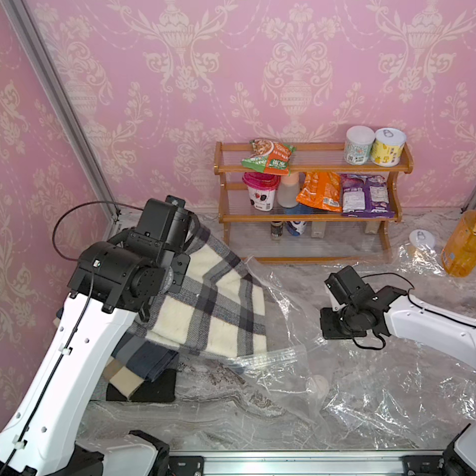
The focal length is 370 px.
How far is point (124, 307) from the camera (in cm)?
41.6
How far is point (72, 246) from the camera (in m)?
1.04
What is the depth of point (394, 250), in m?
1.07
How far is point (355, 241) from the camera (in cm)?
117.4
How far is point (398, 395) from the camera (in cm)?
85.3
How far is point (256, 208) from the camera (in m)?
1.02
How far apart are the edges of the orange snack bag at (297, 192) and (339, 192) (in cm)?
12.3
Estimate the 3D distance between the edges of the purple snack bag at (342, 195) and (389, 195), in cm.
12.7
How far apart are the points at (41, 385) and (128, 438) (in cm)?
31.2
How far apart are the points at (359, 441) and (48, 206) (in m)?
0.91
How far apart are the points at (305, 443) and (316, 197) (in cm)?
59.5
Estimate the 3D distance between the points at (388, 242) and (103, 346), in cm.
88.0
